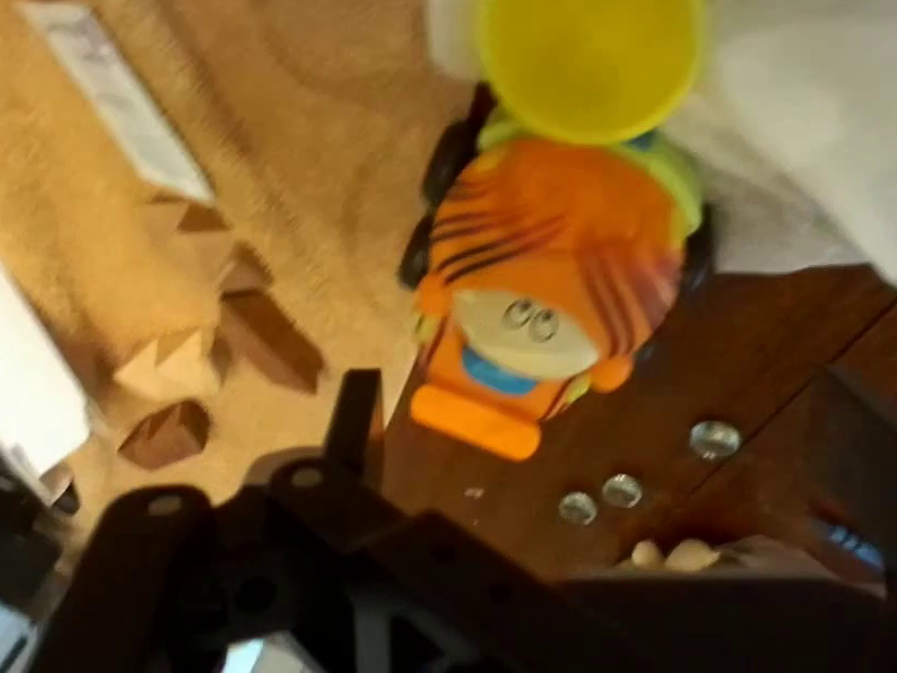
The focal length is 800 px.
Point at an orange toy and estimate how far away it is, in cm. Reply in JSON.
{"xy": [554, 261], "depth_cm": 23.8}
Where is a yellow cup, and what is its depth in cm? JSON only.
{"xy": [592, 22], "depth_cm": 21.8}
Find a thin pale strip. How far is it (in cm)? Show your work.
Location: (119, 99)
Edges: (49, 1), (191, 201)
Span in pixels = sqrt((191 - 49)^2 + (201 - 1)^2) = 245 px
True span: about 9.5 cm
Distance = focal length * true span / span in pixels = 800 * 9.5 / 245 = 31.0 cm
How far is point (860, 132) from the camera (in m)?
0.204
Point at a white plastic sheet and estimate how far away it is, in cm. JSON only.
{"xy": [836, 109], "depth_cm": 20.5}
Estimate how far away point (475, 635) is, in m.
0.079
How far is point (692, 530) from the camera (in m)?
0.424
